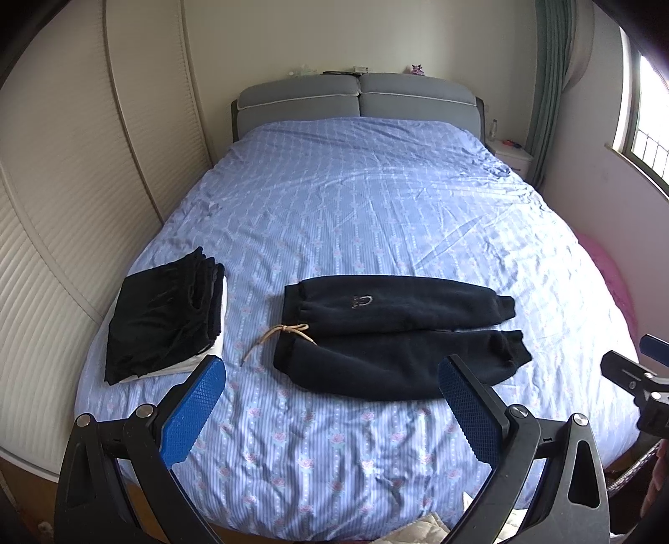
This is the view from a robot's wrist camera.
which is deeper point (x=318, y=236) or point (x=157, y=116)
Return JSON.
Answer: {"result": "point (x=157, y=116)"}
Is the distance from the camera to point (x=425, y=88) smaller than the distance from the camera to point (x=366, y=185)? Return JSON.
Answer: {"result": false}
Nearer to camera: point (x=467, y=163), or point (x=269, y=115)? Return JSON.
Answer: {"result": "point (x=467, y=163)"}
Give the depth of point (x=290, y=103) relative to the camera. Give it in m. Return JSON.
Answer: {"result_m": 1.46}
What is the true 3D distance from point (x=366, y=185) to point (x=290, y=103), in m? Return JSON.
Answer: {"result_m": 1.15}
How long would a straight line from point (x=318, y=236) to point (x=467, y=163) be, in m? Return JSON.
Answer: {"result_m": 0.96}
